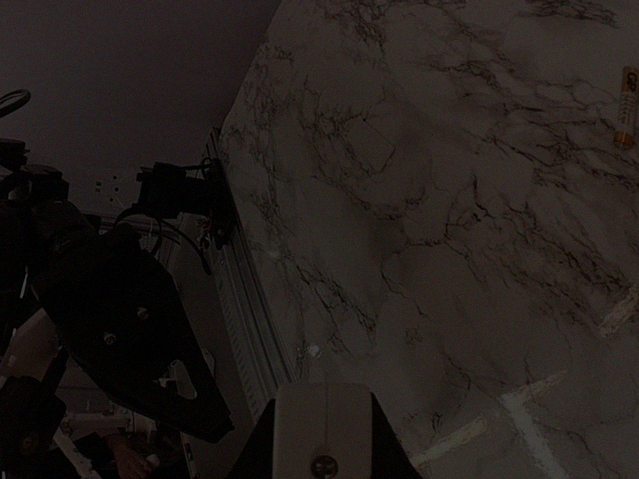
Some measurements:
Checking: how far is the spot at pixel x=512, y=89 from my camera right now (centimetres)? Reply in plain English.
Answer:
Close to 17.3 centimetres.
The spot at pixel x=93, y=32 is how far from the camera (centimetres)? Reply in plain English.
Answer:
47.3 centimetres, roughly.
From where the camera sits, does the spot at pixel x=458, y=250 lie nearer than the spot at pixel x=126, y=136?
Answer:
Yes
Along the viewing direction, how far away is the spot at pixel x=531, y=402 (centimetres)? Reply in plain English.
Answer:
14.3 centimetres or so.
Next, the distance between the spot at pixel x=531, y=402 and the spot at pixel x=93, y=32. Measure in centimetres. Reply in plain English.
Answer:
Around 77.7 centimetres, point to point.
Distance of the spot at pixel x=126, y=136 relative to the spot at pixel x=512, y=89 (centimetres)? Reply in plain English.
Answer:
72.0 centimetres or so.
